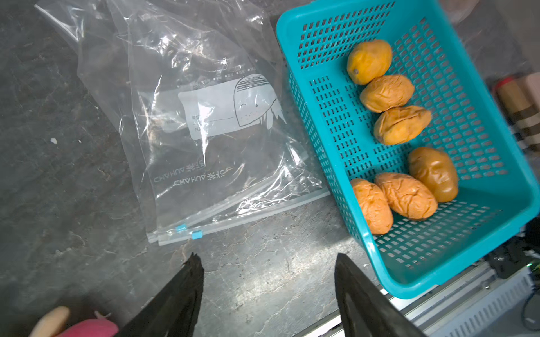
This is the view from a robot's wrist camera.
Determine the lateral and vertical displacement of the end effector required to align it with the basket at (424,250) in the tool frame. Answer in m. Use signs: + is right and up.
[0.20, -0.11]
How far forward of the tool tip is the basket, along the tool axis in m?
0.10
